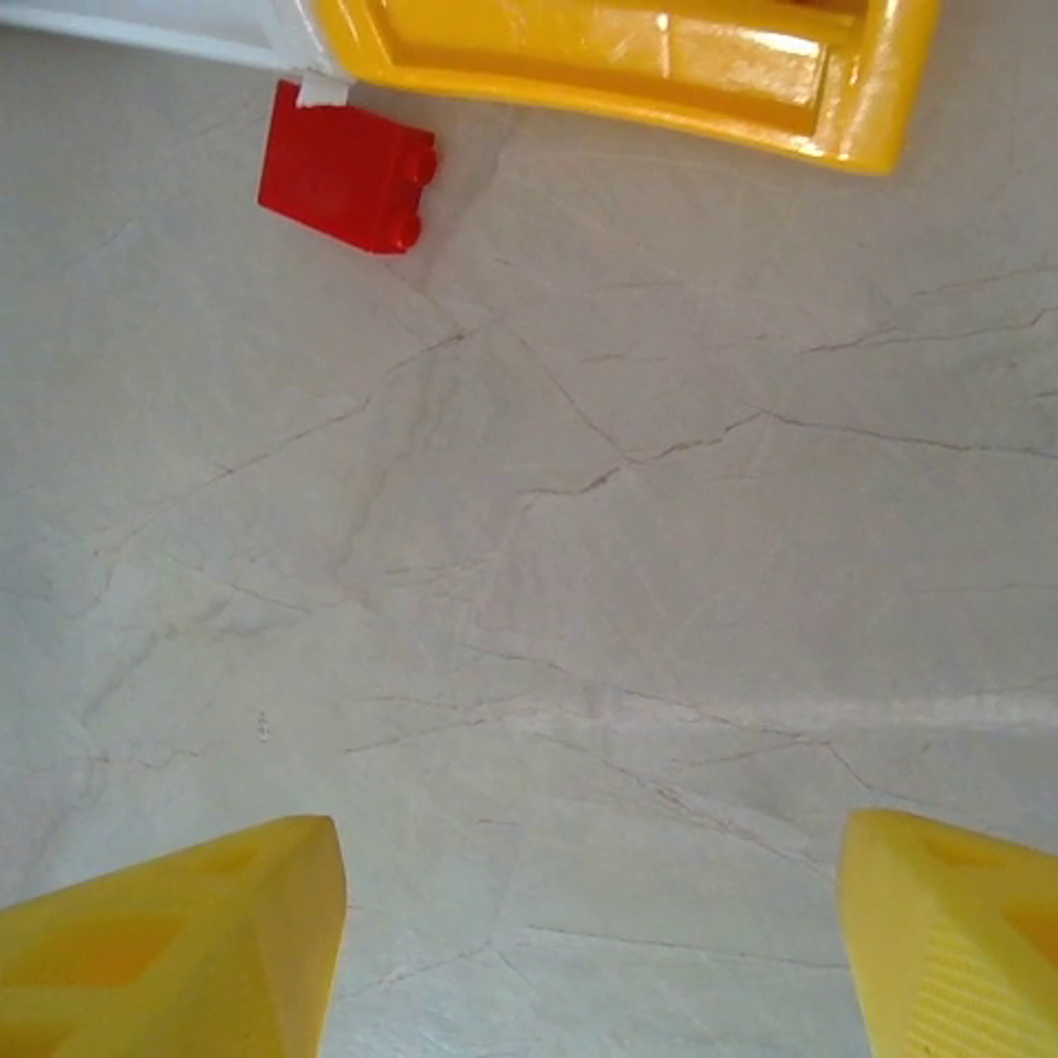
With col = 1 - int(2 * x / width), which index would the white container @ 267,38 get, column 0 or column 1?
Column 1.
Which thirds line could the yellow container @ 801,78 reach without crossing the centre of the frame: left or right?
Right.
If each half of the frame held a separate inventory, which half's inventory, right or left, would contain the yellow container @ 801,78?
Right.
